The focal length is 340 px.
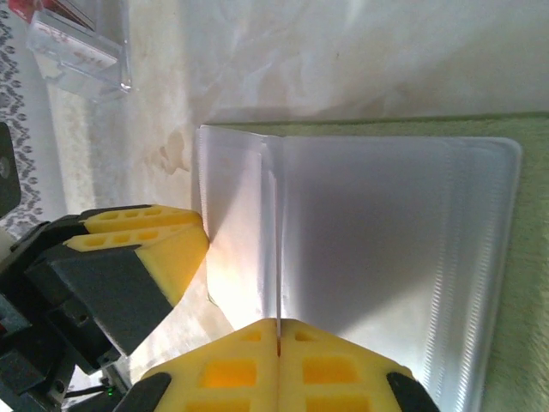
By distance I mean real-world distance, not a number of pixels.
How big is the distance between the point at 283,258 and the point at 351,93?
6.4cm

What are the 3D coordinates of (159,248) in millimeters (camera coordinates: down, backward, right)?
(18, -154, -53)

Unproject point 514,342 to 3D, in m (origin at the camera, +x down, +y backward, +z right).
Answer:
(0.031, -0.079, 0.057)

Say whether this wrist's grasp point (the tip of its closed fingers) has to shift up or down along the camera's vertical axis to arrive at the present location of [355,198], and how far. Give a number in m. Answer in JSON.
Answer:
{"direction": "up", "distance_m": 0.039}

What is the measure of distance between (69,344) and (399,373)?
15.6 cm

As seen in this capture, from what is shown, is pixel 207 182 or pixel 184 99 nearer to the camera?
pixel 207 182

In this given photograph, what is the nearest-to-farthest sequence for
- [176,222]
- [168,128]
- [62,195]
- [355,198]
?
1. [355,198]
2. [176,222]
3. [168,128]
4. [62,195]

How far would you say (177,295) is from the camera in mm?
161

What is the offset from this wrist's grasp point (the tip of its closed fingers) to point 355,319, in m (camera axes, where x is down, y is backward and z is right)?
(0.001, -0.017, 0.026)

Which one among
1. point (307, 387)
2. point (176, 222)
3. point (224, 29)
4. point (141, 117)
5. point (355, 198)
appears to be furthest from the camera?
point (141, 117)

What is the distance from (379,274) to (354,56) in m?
0.068

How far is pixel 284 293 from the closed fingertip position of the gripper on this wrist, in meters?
0.042

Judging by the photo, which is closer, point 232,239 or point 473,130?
point 473,130

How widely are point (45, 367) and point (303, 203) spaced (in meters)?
0.129

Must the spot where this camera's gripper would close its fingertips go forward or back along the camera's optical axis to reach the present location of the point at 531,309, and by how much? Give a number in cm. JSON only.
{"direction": "back", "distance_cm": 1.8}

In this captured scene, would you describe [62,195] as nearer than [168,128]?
No

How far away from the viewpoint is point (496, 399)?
8.4cm

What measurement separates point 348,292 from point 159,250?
89 mm

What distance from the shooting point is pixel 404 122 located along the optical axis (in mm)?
97

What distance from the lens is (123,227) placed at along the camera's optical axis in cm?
18.2

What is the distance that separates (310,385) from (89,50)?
0.278m

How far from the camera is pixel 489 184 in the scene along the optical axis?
7.8cm

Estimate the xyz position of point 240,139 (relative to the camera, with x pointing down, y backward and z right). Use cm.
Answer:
(-3.0, -14.4, -1.5)

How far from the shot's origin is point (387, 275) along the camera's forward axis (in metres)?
0.099

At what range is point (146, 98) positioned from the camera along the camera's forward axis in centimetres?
24.6

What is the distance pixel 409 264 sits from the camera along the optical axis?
0.093 metres

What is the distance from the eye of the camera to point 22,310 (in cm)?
13.8
